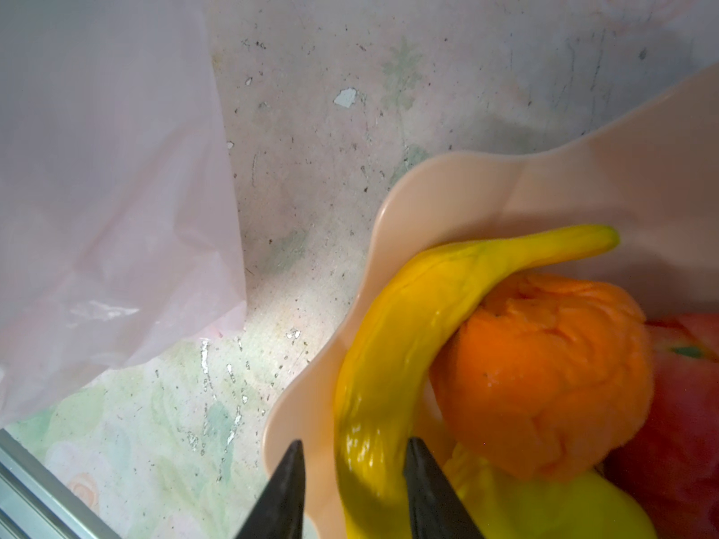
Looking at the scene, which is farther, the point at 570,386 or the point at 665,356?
the point at 665,356

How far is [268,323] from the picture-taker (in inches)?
7.08

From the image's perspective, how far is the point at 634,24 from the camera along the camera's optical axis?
14.8cm

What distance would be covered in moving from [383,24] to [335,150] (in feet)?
0.221

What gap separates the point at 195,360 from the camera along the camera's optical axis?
0.189m

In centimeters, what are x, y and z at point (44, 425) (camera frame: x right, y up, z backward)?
(-23.4, -10.8, -21.3)

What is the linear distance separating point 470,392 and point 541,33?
6.55 inches

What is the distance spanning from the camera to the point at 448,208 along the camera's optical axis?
105 millimetres

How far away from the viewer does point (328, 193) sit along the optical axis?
0.571ft

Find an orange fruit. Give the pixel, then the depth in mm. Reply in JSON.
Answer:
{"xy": [543, 373], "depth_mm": 80}

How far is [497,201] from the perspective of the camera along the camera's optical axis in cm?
11.2

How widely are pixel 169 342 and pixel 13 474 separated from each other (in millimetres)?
179

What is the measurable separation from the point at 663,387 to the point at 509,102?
130mm

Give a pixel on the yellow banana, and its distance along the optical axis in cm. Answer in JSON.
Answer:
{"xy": [403, 317], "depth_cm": 9.5}

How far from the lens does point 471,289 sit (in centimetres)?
9.4

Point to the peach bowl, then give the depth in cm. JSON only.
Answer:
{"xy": [450, 187], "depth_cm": 10.1}

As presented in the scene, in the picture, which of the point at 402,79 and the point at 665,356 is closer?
the point at 665,356

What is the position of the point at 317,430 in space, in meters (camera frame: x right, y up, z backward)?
(-0.016, -0.057, -0.113)

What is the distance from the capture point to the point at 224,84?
186 mm

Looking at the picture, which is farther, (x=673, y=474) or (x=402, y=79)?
(x=402, y=79)
